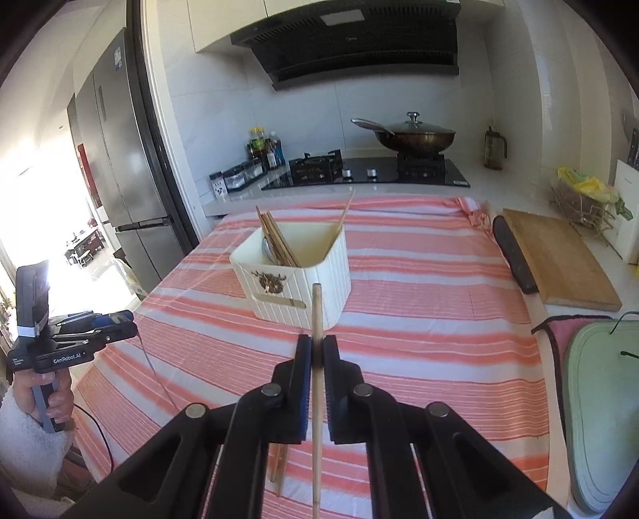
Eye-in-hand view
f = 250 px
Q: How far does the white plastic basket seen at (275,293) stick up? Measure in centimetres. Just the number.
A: 12.0
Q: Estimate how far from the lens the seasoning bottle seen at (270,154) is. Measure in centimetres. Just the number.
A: 115.9
